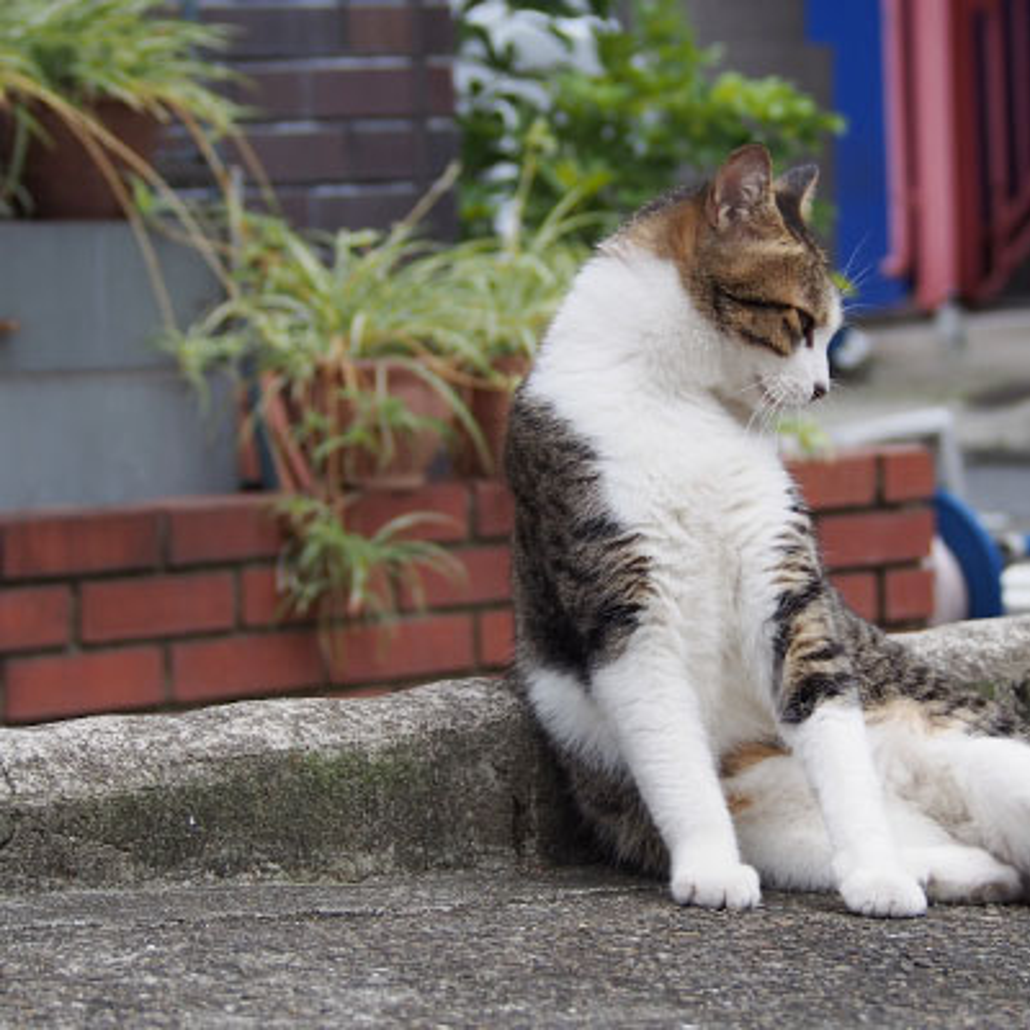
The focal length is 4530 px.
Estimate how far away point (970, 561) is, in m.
10.547
